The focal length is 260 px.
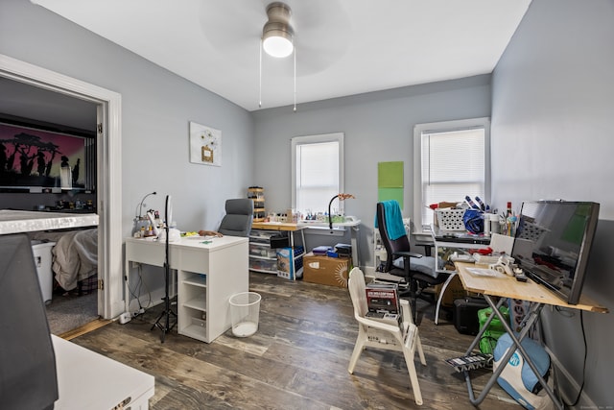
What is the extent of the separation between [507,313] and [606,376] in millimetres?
883

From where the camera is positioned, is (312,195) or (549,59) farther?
(312,195)

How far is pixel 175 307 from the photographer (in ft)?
8.96

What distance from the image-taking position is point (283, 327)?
7.70 ft

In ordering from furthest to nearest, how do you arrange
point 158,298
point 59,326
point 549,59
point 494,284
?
point 158,298 → point 59,326 → point 549,59 → point 494,284

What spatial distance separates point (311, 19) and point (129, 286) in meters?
3.01

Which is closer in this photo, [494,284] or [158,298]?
[494,284]

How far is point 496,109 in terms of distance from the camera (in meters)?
2.83

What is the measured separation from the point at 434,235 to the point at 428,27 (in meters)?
1.91

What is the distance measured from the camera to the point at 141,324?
2418mm

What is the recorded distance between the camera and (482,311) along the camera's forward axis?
2.08 m

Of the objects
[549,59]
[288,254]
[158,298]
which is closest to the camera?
[549,59]

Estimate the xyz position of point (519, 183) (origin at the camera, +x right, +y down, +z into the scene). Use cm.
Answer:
(184, -18, 221)

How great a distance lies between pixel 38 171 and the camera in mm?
3760

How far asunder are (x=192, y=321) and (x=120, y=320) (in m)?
0.70

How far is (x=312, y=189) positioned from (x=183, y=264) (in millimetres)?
2414

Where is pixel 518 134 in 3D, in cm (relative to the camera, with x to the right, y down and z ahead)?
(183, -61, 221)

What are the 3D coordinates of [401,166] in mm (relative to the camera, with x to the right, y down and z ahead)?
(1318, -535, 3568)

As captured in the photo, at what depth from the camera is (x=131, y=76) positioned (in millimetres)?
2600

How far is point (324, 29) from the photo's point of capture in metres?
2.23

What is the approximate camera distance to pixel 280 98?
390 cm

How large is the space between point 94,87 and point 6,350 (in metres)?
2.68
